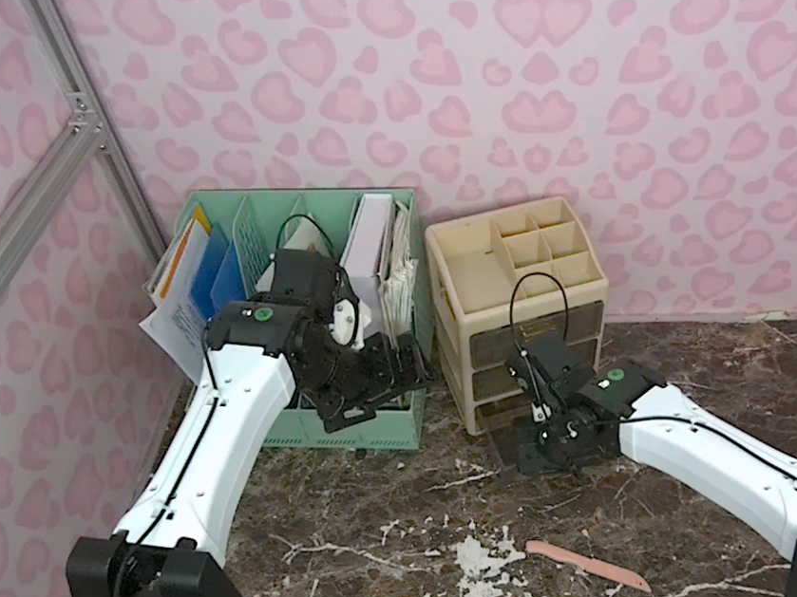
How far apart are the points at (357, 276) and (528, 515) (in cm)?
40.3
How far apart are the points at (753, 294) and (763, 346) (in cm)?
10.0
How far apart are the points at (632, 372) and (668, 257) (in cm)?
57.9
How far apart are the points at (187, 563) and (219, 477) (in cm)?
6.8
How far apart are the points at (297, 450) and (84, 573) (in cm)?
61.3
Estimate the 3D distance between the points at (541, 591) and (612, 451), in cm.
34.9
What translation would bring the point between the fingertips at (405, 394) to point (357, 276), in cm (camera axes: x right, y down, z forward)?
-7.6, -15.5, 10.0
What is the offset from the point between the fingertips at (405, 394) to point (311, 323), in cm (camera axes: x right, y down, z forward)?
-5.2, -6.6, -22.9
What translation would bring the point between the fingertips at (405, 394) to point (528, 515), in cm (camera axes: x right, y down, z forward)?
15.4, 17.3, 14.6
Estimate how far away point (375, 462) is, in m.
1.06
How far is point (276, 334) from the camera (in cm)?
58.7
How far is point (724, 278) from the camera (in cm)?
121.7
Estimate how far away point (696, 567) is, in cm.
94.7
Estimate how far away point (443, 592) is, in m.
0.93
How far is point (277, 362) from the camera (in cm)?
57.3
